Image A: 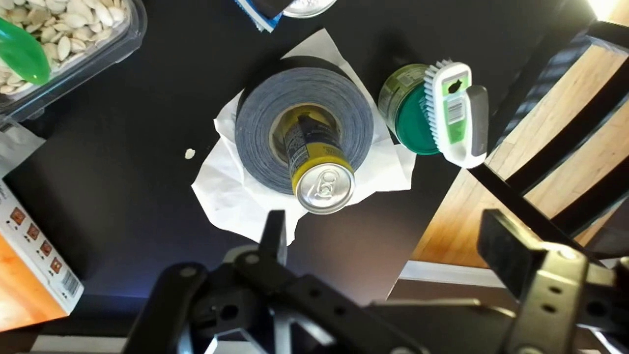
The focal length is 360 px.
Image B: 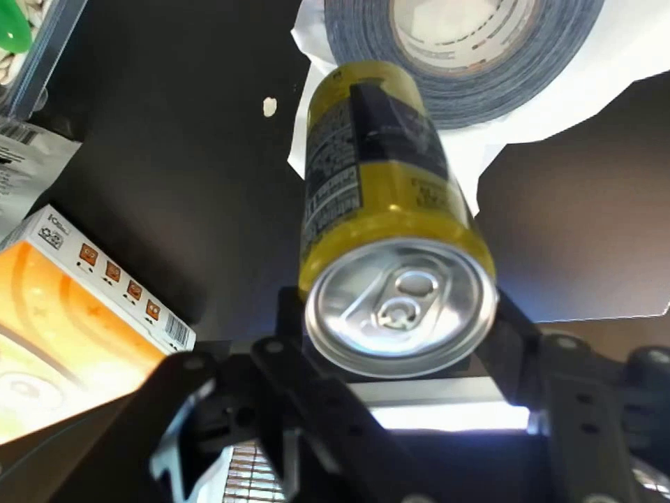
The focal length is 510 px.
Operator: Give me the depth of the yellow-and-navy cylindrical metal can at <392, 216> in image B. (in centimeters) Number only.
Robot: 13.6
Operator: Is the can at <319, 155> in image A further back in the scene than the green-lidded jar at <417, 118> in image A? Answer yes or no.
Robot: no
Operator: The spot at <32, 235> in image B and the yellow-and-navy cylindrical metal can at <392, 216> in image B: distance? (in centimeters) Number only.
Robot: 35.6
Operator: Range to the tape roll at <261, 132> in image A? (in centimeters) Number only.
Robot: 39.0
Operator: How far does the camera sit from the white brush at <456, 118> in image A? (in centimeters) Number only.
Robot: 35.4
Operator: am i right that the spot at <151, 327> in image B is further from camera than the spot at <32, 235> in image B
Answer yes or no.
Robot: yes
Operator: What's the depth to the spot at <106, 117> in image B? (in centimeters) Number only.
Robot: 37.7
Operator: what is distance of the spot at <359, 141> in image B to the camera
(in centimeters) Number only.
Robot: 16.7
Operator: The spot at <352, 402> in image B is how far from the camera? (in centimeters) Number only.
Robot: 9.5
